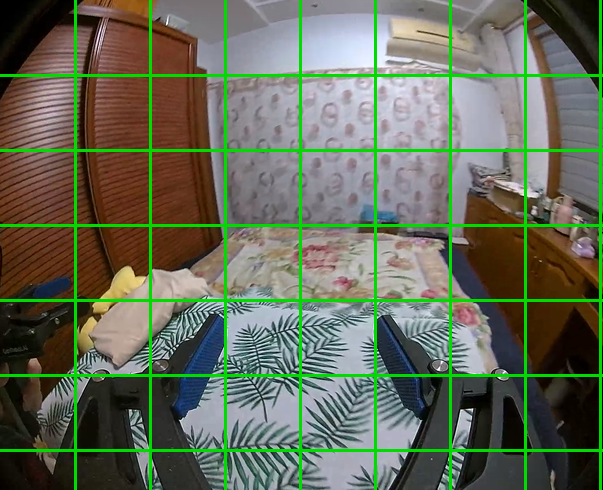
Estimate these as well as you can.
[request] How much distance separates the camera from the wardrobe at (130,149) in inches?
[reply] Approximately 28.8 inches.
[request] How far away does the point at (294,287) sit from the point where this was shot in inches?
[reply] Approximately 37.3 inches.
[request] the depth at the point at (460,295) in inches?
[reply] Approximately 31.3 inches.
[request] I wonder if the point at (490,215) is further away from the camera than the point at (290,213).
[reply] No.
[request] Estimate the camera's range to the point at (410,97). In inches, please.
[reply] Approximately 61.0 inches.
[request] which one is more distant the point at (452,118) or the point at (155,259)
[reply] The point at (452,118).
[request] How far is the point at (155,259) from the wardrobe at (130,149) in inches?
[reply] Approximately 19.9 inches.
